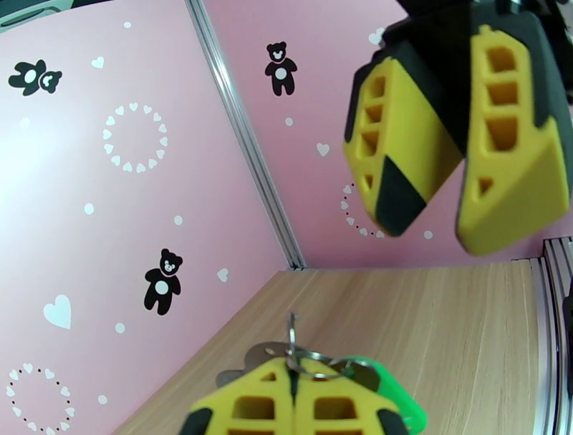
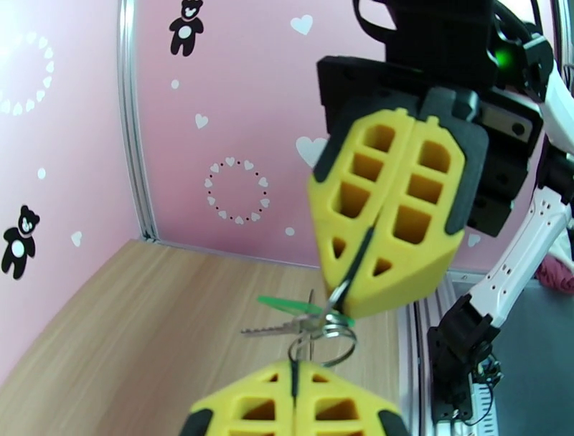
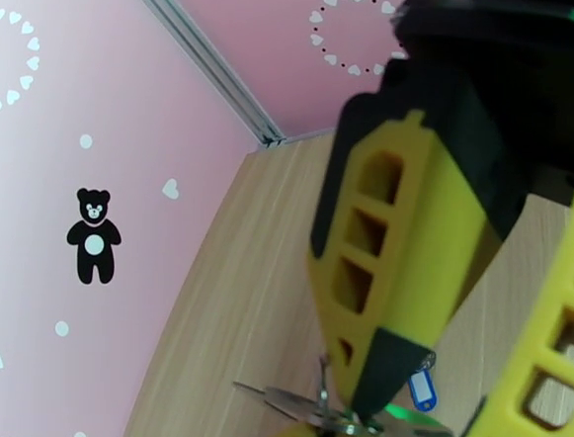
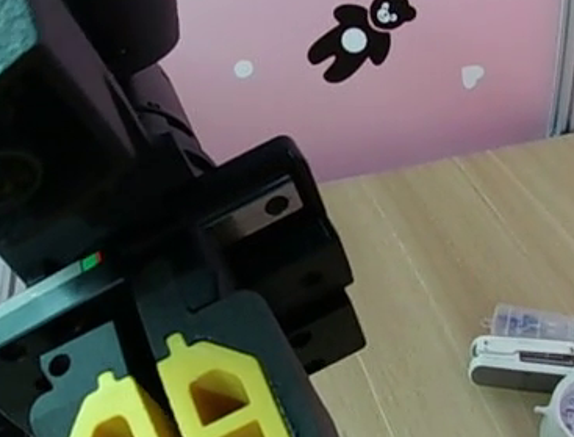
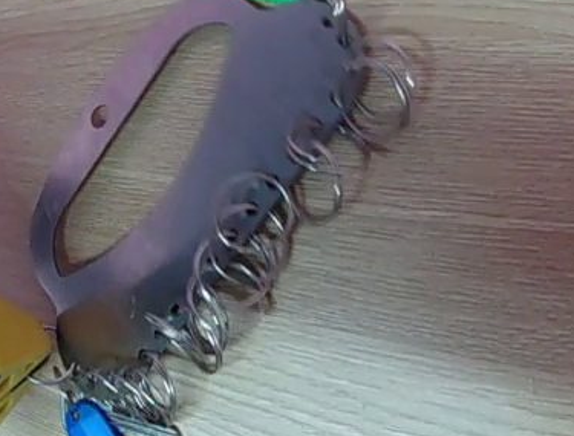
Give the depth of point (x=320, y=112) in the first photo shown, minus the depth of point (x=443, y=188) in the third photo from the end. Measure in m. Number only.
0.617
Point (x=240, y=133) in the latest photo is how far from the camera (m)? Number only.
0.192
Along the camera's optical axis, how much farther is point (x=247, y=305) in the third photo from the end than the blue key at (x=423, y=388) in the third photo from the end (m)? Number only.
0.224
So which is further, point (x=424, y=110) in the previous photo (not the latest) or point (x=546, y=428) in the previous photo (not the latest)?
point (x=424, y=110) in the previous photo (not the latest)
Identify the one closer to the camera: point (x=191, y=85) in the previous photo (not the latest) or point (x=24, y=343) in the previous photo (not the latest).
point (x=24, y=343) in the previous photo (not the latest)
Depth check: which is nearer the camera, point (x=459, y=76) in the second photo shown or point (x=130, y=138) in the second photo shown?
point (x=459, y=76) in the second photo shown
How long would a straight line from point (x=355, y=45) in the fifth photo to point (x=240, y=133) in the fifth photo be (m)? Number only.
0.043
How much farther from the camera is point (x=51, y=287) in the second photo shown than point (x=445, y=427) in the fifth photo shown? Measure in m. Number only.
0.314
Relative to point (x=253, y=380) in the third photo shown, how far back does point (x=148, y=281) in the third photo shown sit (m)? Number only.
0.172
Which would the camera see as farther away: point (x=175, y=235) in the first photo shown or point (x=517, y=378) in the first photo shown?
point (x=175, y=235) in the first photo shown
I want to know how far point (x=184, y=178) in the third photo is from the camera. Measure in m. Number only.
0.739
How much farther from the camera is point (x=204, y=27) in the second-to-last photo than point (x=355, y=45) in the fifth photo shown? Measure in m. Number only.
0.555
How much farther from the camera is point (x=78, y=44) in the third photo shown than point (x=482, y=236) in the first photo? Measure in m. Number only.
0.515
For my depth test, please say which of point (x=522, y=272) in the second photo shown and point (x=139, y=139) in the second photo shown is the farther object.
point (x=139, y=139) in the second photo shown
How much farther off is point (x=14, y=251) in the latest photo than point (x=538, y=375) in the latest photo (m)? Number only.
0.088
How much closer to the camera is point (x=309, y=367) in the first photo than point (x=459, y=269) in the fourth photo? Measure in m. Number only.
0.593
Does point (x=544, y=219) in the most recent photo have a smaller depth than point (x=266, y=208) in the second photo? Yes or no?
yes
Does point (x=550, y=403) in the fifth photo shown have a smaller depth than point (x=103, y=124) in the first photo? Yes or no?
yes
